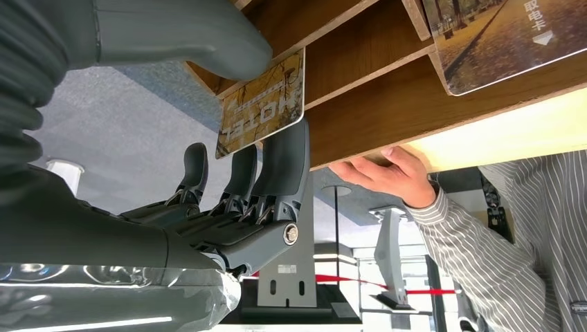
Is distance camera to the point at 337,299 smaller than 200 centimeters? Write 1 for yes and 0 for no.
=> 1
